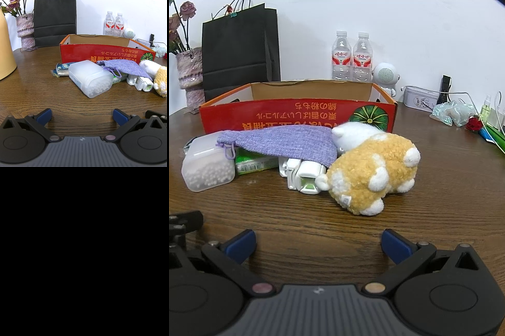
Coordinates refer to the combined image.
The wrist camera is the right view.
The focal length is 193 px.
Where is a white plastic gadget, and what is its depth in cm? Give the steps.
Position in the image: (303, 173)
Endpoints: (298, 191), (303, 160)
Size in pixels = sqrt((303 - 298)^2 + (191 - 160)^2) = 31 px
Actual size ≈ 3.2 cm
Distance = focal length * actual size / size in pixels = 193 * 3.2 / 31 = 19.9 cm
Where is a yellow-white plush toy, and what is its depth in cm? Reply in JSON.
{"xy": [373, 170], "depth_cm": 14.9}
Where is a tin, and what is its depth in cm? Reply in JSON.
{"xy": [420, 98], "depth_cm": 49.8}
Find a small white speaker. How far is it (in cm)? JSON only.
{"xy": [385, 74], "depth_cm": 47.8}
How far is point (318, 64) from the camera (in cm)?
54.9
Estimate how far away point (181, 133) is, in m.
0.374
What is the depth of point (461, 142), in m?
0.336
